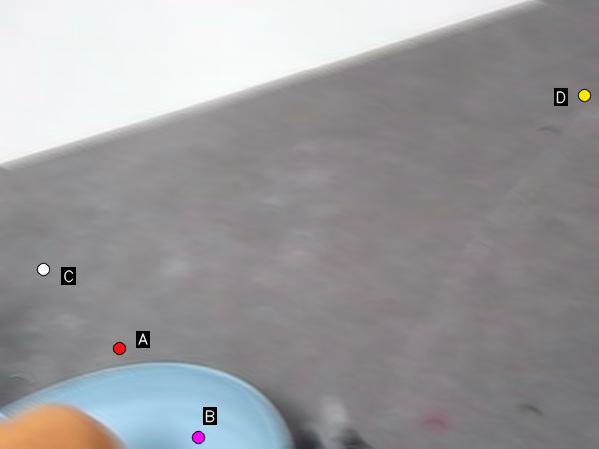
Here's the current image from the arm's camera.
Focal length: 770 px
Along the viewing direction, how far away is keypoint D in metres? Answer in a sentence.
Its depth is about 0.518 m.
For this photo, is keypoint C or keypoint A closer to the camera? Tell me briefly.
Keypoint A, it seems.
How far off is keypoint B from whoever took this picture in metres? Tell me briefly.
Roughly 0.332 m.
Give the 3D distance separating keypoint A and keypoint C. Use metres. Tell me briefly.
Around 0.160 m.
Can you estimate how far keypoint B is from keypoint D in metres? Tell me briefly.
Close to 0.347 m.
